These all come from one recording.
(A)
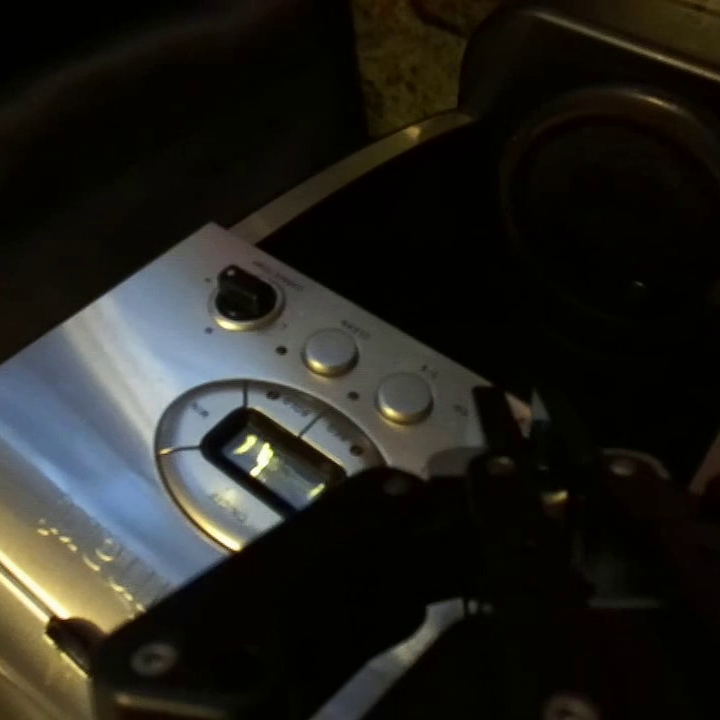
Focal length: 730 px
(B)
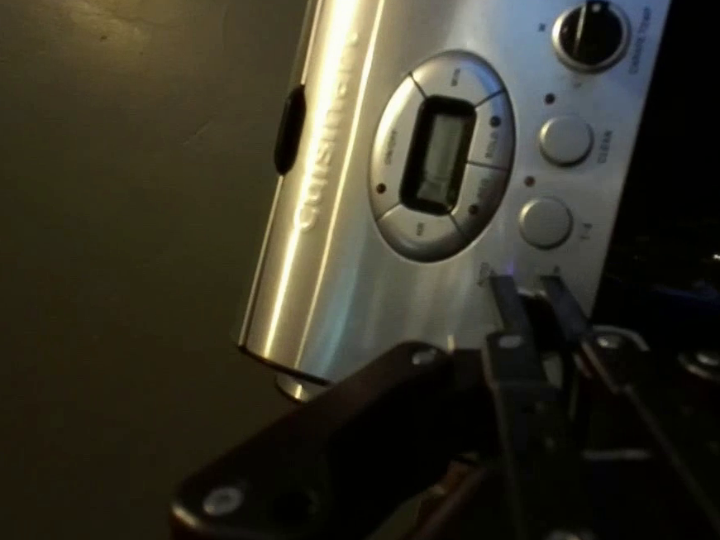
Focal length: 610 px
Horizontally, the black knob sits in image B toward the right.
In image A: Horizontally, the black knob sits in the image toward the left.
